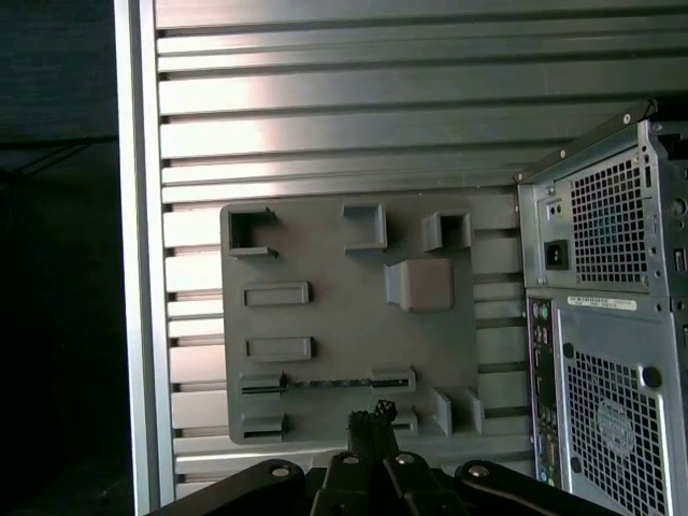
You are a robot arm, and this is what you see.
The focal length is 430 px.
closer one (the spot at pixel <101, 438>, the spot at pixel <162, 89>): The spot at pixel <162, 89>.
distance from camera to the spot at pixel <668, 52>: 15.3 inches.
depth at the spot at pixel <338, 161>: 15.0 inches.
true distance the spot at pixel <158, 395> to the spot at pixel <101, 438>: 40.5 inches.
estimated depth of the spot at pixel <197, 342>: 14.9 inches.
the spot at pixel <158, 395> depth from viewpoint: 14.7 inches.
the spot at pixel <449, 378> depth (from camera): 14.6 inches.
